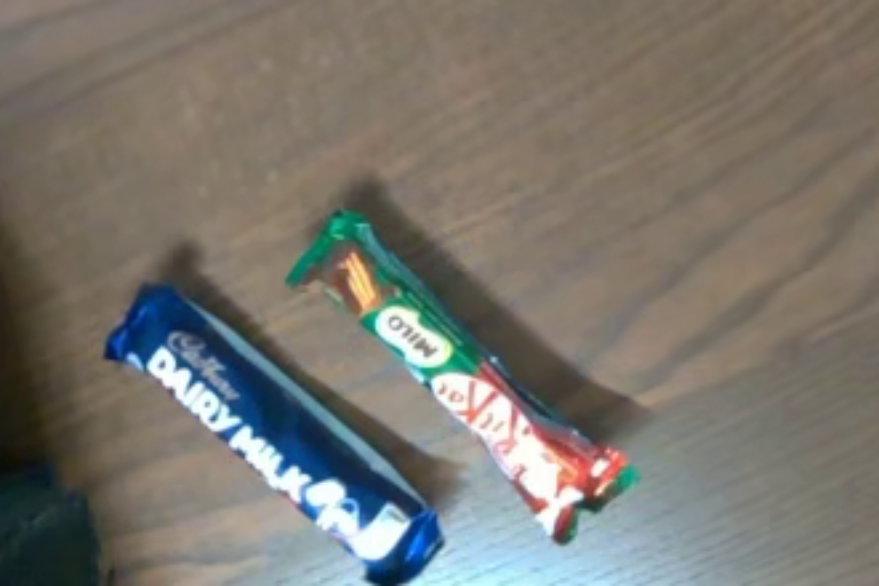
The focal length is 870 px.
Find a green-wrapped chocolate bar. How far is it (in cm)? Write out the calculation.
Position in the image: (571, 475)
Endpoints: (320, 236), (597, 505)
Apparent size = √((597 − 320)² + (505 − 236)²) = 386 px
Real size ≈ 13.4 cm
Depth = focal length × real size / apparent size = 870 × 13.4 / 386 = 30.2 cm
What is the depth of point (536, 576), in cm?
31.4
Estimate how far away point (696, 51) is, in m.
0.309
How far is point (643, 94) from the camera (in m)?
0.312
